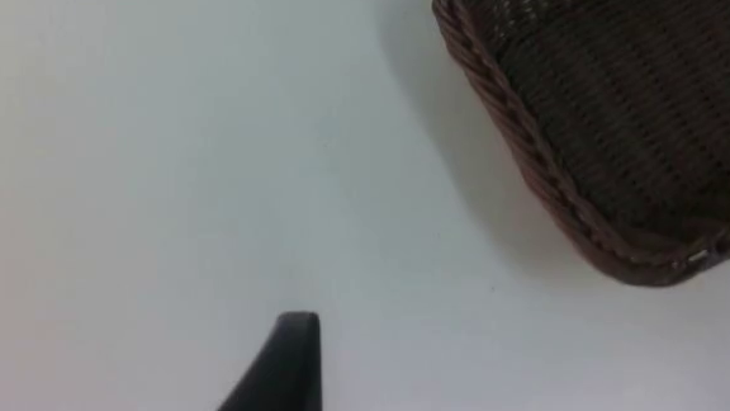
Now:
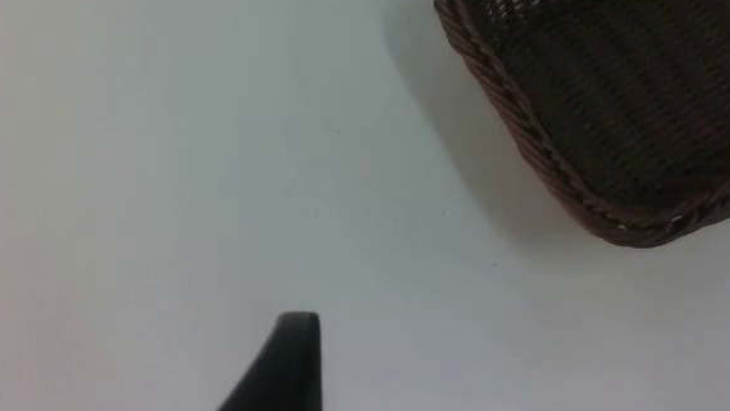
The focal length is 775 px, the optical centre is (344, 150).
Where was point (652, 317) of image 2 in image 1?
[659, 349]
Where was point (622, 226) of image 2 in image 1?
[635, 263]
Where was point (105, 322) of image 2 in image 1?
[76, 354]
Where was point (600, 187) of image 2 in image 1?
[608, 206]
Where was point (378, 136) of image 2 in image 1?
[370, 145]
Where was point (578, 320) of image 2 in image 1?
[581, 352]
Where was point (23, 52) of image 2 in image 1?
out of view
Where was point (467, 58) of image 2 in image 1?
[468, 70]
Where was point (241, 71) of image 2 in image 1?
[222, 70]
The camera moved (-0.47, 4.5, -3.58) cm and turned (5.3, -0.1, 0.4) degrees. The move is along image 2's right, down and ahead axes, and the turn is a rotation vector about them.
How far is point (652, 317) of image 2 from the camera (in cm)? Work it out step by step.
Same point in image 1: (659, 349)
Lens distortion: small
Corrected for the turn = (659, 349) rotated by (-5.3, 0.1, -0.4) degrees = (671, 425)
Disparity in y = 425 - 317 = 108 px
Pixels from centre = 425 - 150 = 275 px
Depth = (focal length × move down - pixels from centre × move ahead) / disparity = (775 × 4.5 - 275 × (-3.58)) / 108 = (3487.5 - (-984.5)) / 108 = 4472 / 108 = 41.4 cm
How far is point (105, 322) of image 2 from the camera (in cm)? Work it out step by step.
Same point in image 1: (76, 354)
Lens distortion: small
Corrected for the turn = (76, 354) rotated by (-5.3, 0.1, -0.4) degrees = (71, 435)
Disparity in y = 435 - 322 = 113 px
Pixels from centre = 435 - 150 = 285 px
Depth = (focal length × move down - pixels from centre × move ahead) / disparity = (775 × 4.5 - 285 × (-3.58)) / 113 = (3487.5 - (-1020.3)) / 113 = 4507.8 / 113 = 39.9 cm
